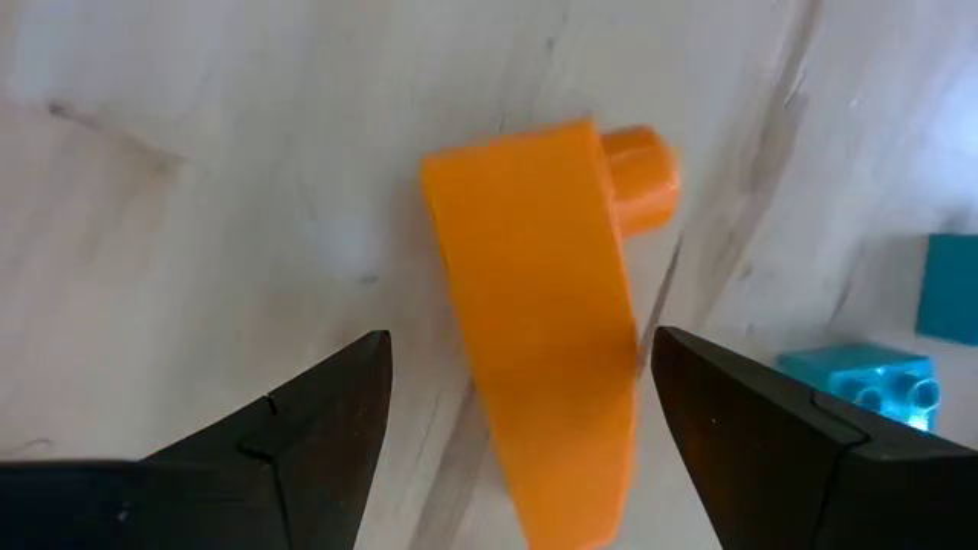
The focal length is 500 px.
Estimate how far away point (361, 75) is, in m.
0.126
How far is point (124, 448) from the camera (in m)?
0.126
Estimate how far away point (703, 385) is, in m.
0.085
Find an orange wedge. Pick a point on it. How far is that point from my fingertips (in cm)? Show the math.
Where the fingertips would meet: pixel (535, 359), depth ≈ 10.9 cm
Orange wedge: pixel (544, 306), depth ≈ 10.5 cm
Ahead = object depth − fingertip depth = 10.5 − 10.9 = -0.4 cm
Right of the fingertips ≈ 0.2 cm
Down from the fingertips ≈ -1.2 cm
Straight-line distance = √(ahead² + right² + down²) = √((-0.4)² + 0.2² + (-1.2)²) = 1.3 cm
